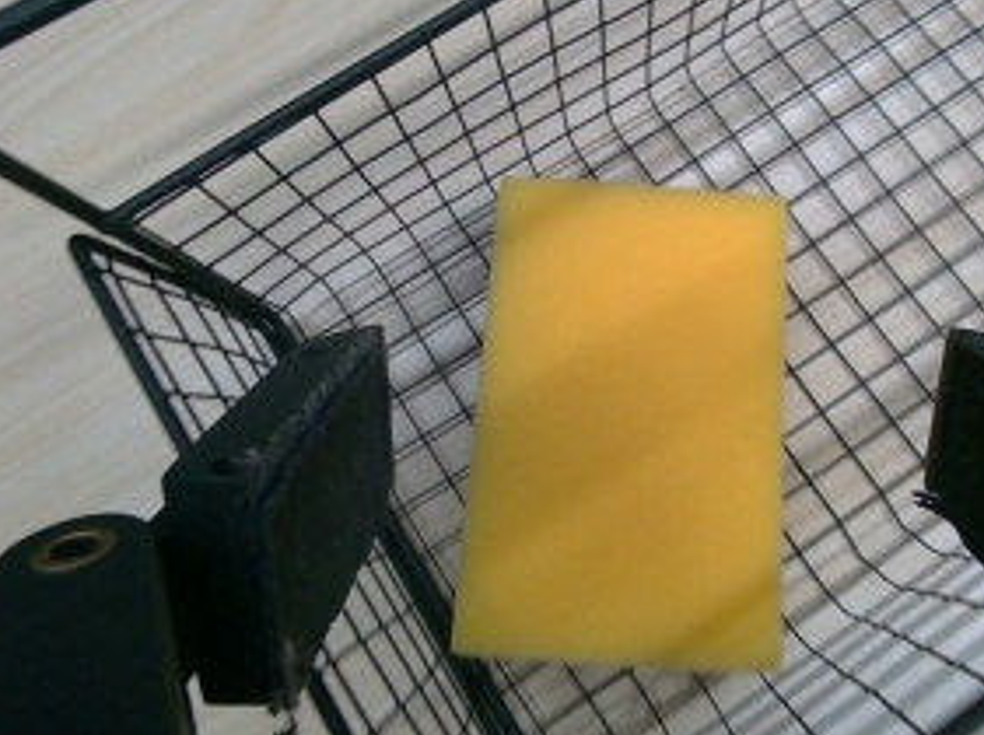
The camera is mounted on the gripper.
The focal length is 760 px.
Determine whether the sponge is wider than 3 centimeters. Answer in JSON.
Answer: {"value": true}
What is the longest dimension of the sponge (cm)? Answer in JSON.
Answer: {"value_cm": 10.6}
